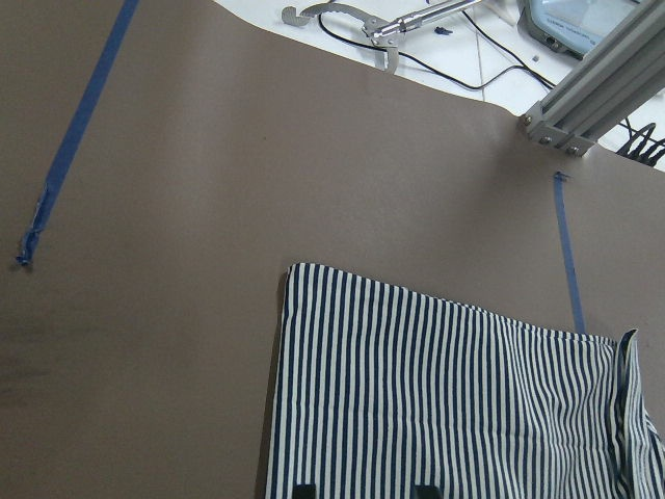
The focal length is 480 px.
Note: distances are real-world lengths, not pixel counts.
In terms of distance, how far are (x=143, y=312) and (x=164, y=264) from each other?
0.032m

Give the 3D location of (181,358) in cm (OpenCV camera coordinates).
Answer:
(-8.7, 6.1, 27.7)

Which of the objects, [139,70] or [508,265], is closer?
[139,70]

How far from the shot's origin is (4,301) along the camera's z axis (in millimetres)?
258

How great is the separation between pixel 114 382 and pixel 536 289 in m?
0.315

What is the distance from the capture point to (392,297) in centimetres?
33.7

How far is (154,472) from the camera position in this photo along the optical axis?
24.8 cm

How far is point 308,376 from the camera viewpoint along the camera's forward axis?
0.297 m

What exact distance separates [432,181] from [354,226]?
0.297 feet

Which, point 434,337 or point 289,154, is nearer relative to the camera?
point 434,337

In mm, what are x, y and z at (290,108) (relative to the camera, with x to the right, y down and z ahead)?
(-34, -115, 385)

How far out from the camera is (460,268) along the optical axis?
376 millimetres

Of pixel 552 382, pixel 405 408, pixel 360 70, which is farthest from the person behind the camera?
pixel 360 70

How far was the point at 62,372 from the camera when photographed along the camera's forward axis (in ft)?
0.832

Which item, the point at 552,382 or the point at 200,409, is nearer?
the point at 200,409

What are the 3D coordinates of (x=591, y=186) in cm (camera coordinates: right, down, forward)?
(25.5, -6.5, 47.5)

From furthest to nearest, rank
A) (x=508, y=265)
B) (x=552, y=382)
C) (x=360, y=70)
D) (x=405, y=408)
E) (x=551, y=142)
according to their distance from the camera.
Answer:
(x=551, y=142), (x=360, y=70), (x=508, y=265), (x=552, y=382), (x=405, y=408)

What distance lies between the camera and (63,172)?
0.984 ft

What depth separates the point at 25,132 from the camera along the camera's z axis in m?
0.302

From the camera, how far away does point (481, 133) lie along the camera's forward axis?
0.451 meters

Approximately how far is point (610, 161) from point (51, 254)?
0.514 meters

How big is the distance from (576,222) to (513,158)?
8.2 centimetres

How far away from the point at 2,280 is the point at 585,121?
0.465 metres
